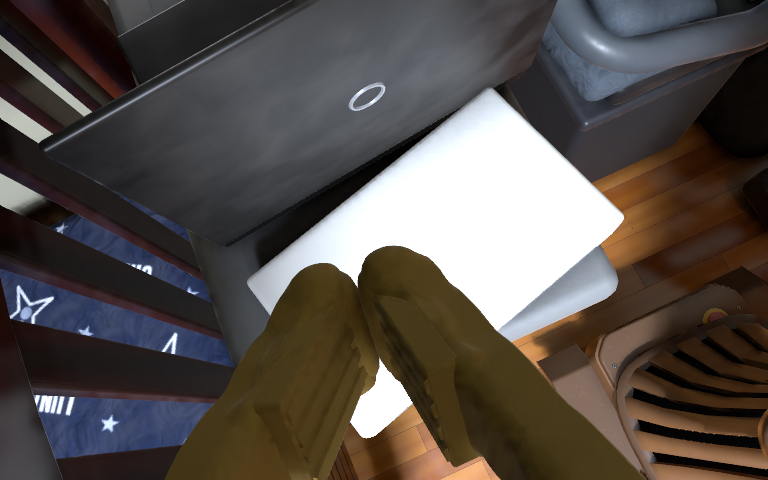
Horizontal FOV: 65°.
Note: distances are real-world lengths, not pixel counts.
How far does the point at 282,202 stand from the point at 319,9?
0.222 metres

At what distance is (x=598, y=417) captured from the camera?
1129 millimetres

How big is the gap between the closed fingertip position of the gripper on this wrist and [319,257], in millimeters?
325

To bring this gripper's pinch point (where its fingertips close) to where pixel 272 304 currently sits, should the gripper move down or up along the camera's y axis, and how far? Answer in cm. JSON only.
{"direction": "down", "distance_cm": 3.3}

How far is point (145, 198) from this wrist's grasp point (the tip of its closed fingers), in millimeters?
248

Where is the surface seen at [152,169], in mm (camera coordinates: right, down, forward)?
(-122, -37, 316)

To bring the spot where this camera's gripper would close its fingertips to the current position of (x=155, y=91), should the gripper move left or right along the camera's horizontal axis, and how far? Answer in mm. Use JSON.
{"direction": "left", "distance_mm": 95}

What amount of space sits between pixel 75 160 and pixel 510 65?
328 millimetres

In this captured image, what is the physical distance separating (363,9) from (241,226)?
0.231 meters

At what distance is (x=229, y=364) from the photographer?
3.141 ft

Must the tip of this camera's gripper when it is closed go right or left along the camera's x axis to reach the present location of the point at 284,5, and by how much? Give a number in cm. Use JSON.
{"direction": "left", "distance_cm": 4.0}

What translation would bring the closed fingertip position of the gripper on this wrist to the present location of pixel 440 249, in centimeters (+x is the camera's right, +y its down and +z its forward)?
(4.6, -0.8, 31.3)

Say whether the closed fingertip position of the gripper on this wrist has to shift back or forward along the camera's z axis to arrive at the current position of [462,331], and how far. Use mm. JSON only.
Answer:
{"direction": "back", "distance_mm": 32}

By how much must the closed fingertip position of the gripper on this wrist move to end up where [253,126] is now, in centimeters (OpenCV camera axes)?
(-6.9, -7.8, 19.9)

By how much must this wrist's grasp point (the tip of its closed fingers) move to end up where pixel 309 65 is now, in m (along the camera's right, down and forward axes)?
(-0.035, -0.104, 0.173)

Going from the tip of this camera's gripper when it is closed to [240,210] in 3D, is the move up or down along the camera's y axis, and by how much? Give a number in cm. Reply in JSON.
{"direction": "up", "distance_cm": 3.7}

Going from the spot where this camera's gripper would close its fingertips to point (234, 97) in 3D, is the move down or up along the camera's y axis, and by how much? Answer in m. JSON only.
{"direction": "up", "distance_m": 0.085}

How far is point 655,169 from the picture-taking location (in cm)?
138.3

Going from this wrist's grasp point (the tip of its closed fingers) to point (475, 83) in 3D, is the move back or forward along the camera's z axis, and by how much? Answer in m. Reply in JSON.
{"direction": "forward", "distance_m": 0.331}

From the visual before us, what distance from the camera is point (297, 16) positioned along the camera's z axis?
26.5cm
